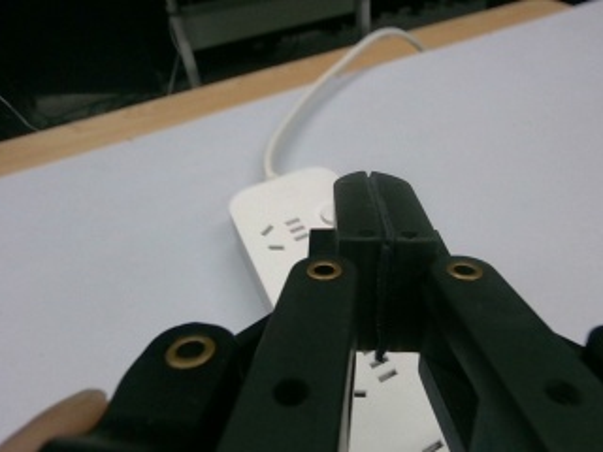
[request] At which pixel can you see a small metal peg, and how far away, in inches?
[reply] I don't see a small metal peg.
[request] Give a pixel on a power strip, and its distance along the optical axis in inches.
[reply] (283, 230), 8.8 in
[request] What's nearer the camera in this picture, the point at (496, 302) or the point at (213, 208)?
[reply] Should be the point at (496, 302).
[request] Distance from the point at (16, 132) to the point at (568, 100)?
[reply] About 72.4 in.
